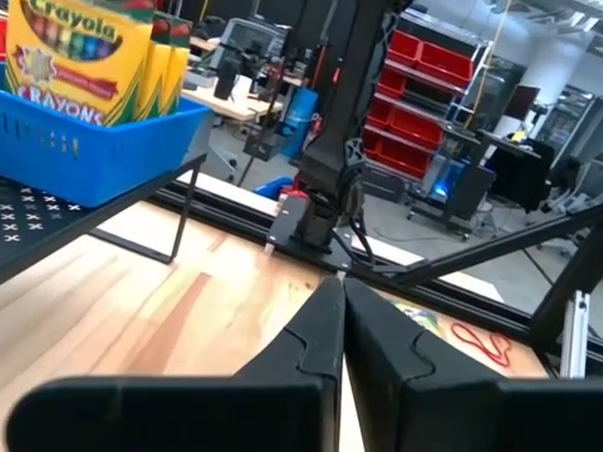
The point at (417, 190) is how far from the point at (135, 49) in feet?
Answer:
The distance is about 12.6 ft.
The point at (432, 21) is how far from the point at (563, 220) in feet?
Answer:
The distance is about 13.5 ft.
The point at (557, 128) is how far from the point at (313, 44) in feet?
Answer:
The distance is about 8.2 ft.
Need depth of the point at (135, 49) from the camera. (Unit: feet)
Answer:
Around 0.8 ft.
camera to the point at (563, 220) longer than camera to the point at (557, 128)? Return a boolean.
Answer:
False
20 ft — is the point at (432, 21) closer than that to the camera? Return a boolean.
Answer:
True
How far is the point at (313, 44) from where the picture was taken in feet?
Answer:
I'd say 12.0 ft.
